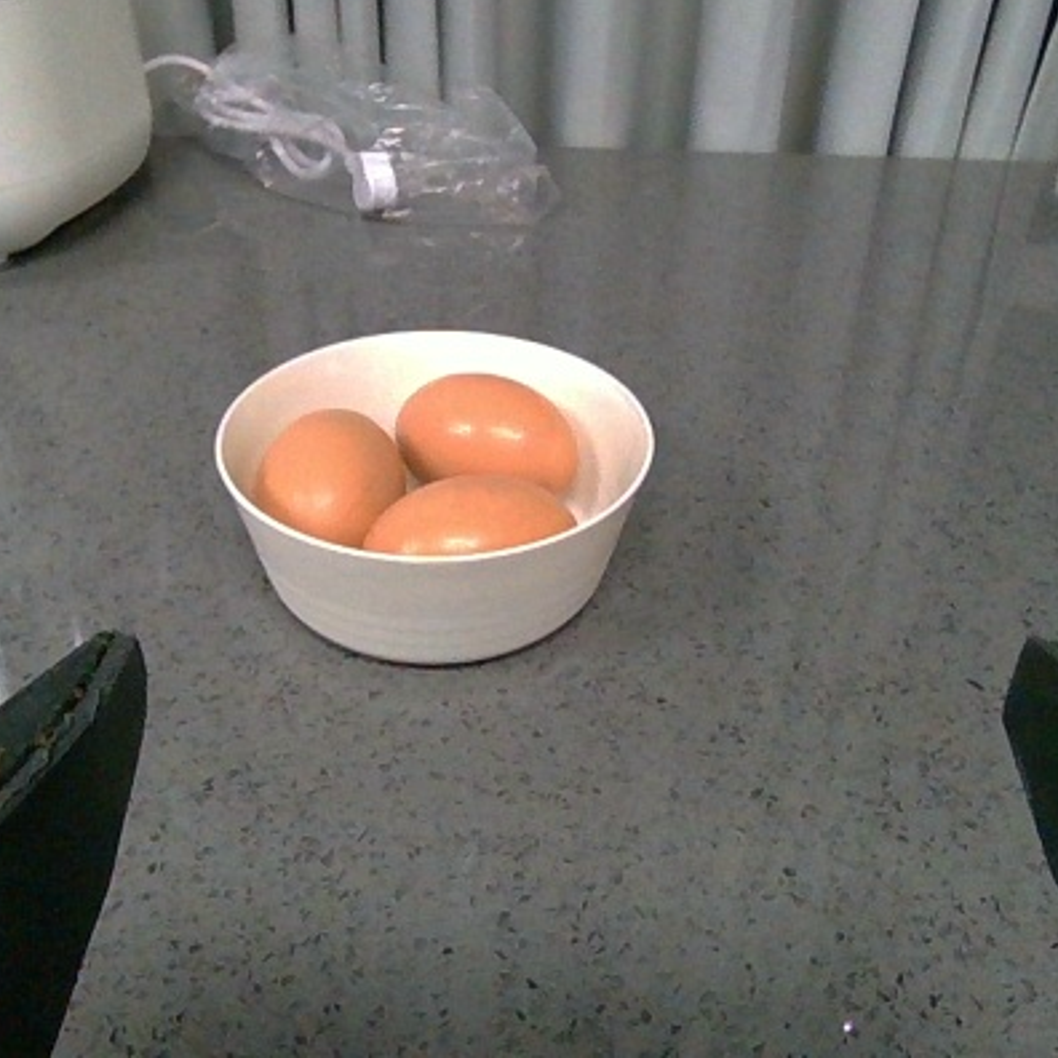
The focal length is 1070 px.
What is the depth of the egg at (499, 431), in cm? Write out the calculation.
Real span: about 5.4 cm
Opposite edges: (396, 423), (574, 438)
Apparent span = sqrt((574 - 396)^2 + (438 - 423)^2) = 179 px
Distance = focal length * real span / apparent span = 1070 * 5.4 / 179 = 32.3 cm
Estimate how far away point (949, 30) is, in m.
0.646
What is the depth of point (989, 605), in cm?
30.2
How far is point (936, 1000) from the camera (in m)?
0.203
